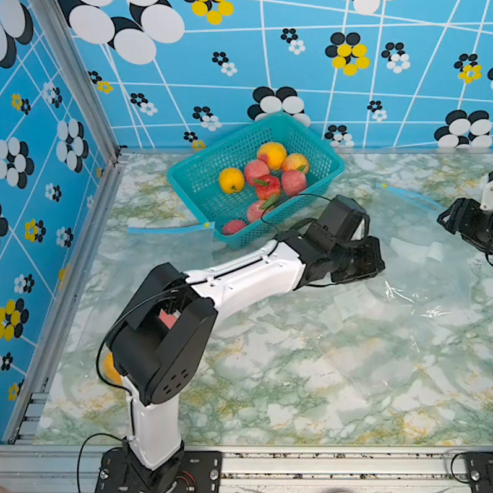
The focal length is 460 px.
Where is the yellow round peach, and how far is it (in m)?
(232, 179), 1.102 m
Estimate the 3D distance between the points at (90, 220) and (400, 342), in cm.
80.5
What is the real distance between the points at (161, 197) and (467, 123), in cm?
81.4
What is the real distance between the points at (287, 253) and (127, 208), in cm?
62.7
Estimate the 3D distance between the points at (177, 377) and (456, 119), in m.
0.974
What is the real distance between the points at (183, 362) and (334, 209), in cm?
32.1
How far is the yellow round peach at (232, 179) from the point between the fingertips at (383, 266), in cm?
43.3
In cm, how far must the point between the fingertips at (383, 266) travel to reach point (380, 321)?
12.7
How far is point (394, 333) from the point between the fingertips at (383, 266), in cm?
14.5
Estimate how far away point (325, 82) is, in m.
1.109
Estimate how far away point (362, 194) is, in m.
1.139
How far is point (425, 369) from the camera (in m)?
0.866
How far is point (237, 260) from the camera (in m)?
0.581
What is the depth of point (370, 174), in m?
1.180
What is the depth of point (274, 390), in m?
0.845
